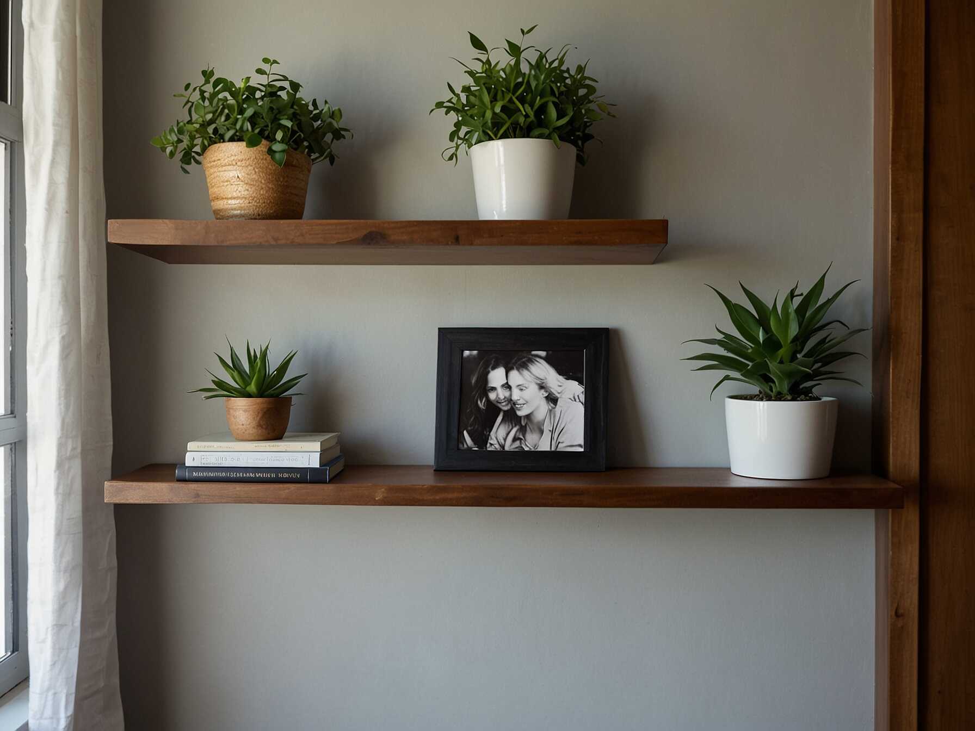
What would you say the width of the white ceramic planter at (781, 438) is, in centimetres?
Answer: Approximately 15.1 centimetres.
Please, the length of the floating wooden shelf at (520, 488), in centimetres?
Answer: About 113.1 centimetres, I think.
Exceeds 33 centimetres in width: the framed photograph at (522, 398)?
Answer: Nope
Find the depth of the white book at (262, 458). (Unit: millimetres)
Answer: Somewhere near 1443 millimetres.
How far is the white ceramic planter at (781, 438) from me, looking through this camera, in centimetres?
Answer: Maybe 144.4 centimetres.
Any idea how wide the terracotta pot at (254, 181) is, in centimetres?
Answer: Just about 15.3 centimetres.
